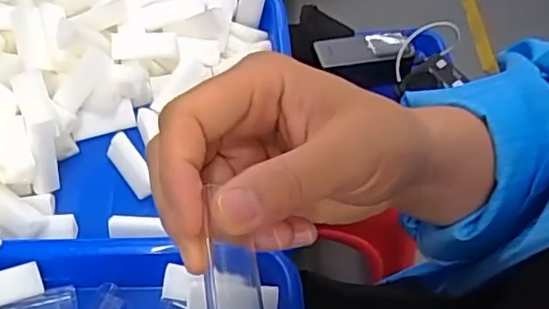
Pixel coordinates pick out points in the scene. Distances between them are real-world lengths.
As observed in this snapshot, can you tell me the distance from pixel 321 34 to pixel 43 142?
571mm

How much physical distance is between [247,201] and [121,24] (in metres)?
0.272

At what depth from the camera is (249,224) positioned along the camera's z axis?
0.193 meters

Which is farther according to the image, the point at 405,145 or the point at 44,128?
the point at 44,128

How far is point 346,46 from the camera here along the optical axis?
81.0 cm

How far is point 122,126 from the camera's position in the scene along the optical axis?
0.404 meters

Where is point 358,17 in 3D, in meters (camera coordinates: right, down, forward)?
(0.253, -0.427, 1.902)

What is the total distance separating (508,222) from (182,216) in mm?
189

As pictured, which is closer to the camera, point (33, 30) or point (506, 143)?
point (506, 143)

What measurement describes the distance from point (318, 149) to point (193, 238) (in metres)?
0.053

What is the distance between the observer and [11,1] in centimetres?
40.8

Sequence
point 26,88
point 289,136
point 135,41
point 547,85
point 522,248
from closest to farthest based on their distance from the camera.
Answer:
1. point 289,136
2. point 522,248
3. point 547,85
4. point 26,88
5. point 135,41

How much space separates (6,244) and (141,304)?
0.267 feet

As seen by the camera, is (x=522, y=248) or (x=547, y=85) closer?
(x=522, y=248)

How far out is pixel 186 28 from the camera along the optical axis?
1.374 ft

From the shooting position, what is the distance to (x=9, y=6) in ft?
1.322

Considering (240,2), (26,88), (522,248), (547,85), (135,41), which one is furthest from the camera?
(240,2)

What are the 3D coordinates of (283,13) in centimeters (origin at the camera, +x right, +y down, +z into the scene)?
(0.5, -11.2, 47.5)

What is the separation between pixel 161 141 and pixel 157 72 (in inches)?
9.24

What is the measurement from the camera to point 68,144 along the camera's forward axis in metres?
0.383

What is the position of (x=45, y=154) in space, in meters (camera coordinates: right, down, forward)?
(-0.142, 0.000, 0.350)

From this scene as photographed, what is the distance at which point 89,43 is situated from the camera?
0.380m

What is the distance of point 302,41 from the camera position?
2.776ft
